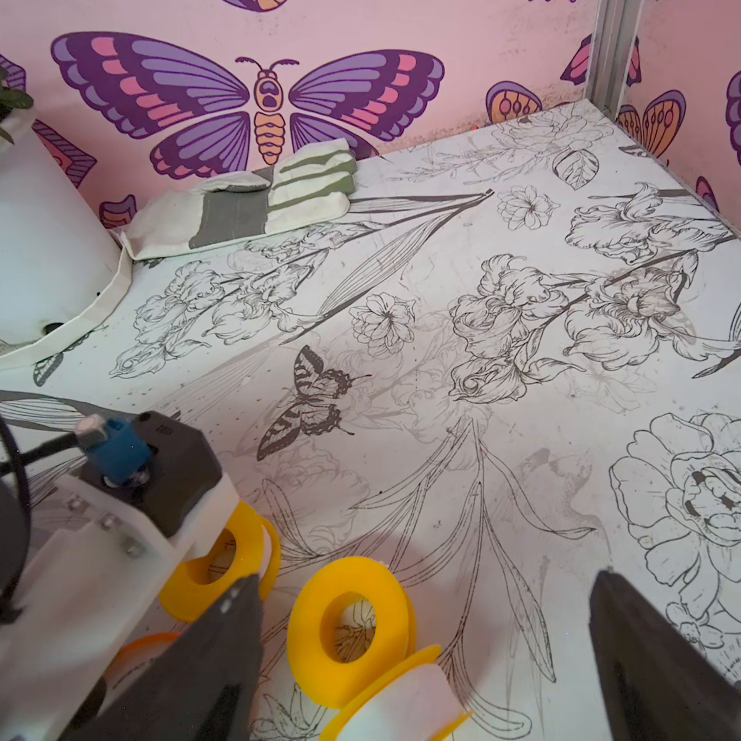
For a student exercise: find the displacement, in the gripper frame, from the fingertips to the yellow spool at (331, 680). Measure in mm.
43 mm left, 111 mm down and 43 mm forward in the gripper frame.
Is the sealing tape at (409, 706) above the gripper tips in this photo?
No.
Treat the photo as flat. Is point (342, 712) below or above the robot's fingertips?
In the photo, point (342, 712) is below the robot's fingertips.
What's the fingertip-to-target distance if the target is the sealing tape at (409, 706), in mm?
Around 92 mm to the sealing tape at (409, 706).
